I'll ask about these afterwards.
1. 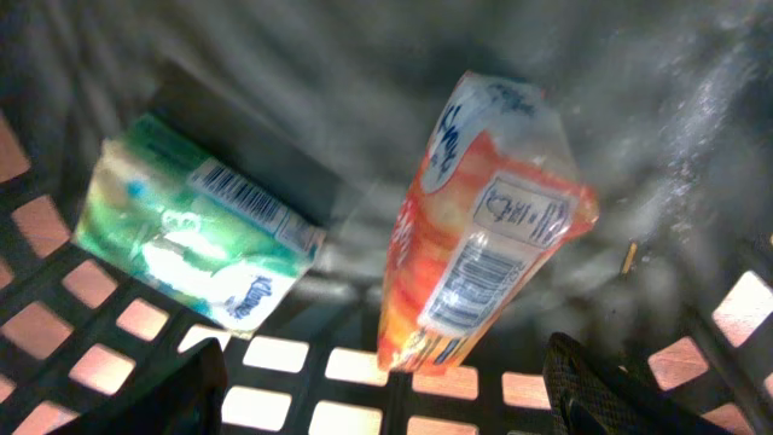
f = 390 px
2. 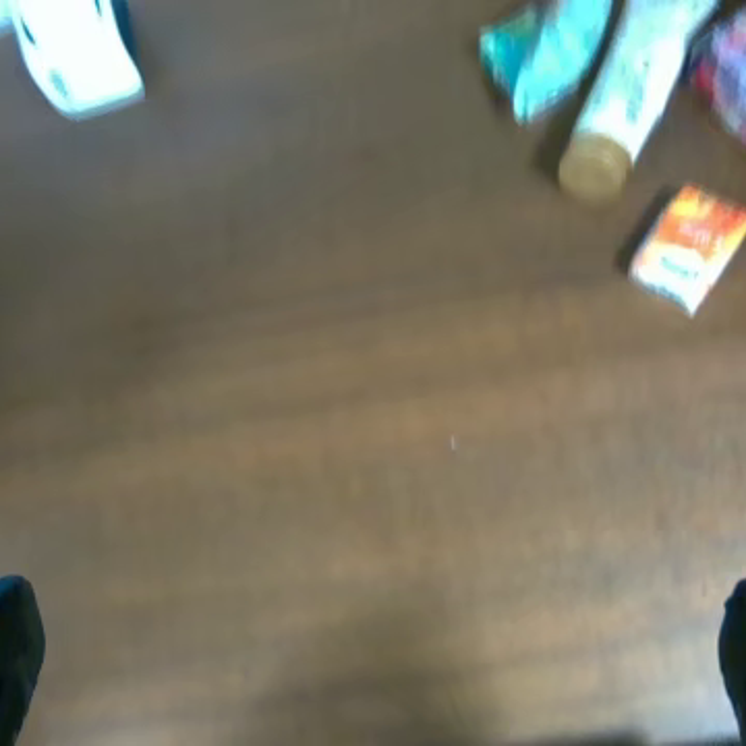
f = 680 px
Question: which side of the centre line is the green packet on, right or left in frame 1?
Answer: Left

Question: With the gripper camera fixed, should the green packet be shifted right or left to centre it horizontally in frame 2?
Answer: Left

